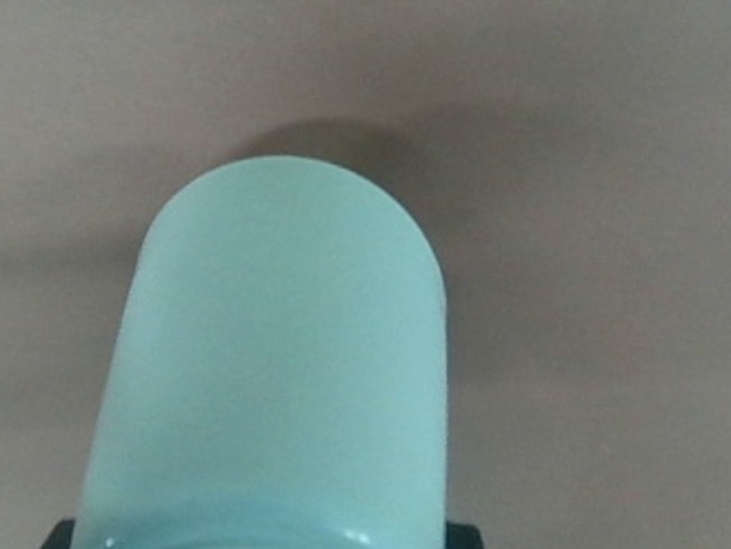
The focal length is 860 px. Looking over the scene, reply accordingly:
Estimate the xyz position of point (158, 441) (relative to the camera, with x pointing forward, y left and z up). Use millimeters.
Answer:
(129, 31, -25)

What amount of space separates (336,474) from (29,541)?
0.195 metres

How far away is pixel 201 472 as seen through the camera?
0.401ft

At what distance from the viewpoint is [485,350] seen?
241mm

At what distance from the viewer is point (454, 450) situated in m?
0.259

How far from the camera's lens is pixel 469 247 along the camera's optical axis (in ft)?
0.742

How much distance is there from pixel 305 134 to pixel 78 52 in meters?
0.058

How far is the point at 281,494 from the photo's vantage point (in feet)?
0.396

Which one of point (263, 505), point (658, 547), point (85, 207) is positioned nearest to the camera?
point (263, 505)

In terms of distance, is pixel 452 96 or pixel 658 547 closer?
pixel 452 96

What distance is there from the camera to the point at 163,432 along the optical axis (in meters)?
0.130

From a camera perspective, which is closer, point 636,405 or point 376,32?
point 376,32

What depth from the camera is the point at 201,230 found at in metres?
0.168

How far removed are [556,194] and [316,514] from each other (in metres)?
0.125

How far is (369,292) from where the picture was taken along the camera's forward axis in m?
0.158

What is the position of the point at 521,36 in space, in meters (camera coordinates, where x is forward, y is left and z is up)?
(0.200, -0.036, 0.055)
